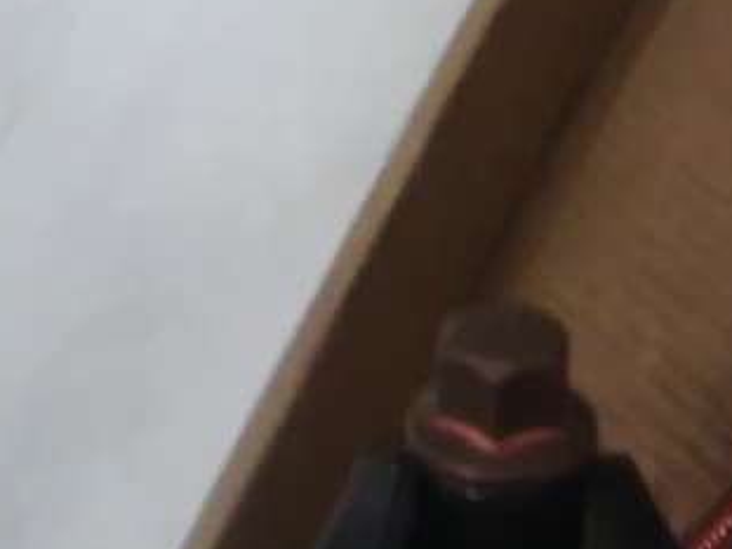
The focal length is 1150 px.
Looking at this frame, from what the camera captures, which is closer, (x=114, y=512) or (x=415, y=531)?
(x=415, y=531)

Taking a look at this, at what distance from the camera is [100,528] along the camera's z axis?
10.40 inches

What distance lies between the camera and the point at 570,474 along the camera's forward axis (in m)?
0.106

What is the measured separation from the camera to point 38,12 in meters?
0.292

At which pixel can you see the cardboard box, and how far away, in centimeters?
(460, 215), 21.8 centimeters

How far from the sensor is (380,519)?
0.354 ft

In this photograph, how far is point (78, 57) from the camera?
287 mm

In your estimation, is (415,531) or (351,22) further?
(351,22)

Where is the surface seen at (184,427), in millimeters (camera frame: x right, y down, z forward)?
(-38, 32, 262)

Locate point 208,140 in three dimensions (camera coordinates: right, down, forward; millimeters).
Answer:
(-35, -30, 273)

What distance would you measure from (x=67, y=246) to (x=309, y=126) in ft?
0.201

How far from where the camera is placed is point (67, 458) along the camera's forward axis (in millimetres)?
270

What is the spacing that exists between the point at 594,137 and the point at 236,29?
0.091m

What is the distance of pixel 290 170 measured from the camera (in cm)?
26.5

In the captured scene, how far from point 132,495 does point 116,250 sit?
5.3cm

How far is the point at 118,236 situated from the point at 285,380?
87 mm

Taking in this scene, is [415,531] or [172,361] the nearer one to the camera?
[415,531]

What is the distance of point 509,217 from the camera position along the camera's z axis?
0.774 feet
